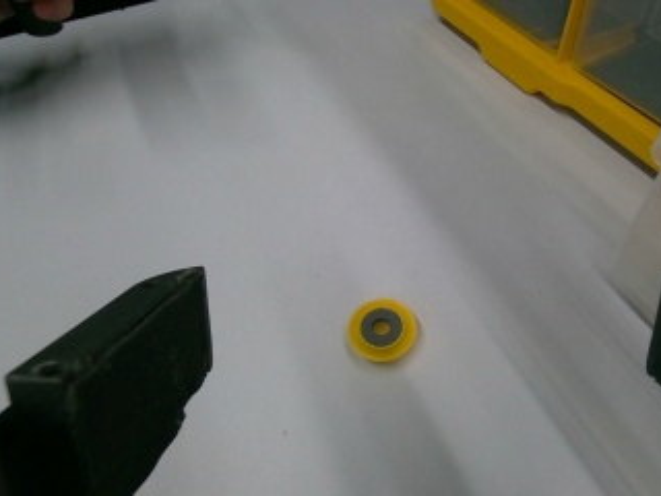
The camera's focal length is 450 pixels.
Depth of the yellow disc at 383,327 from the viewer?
Approximately 19.8 cm.
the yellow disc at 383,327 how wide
3.0 cm
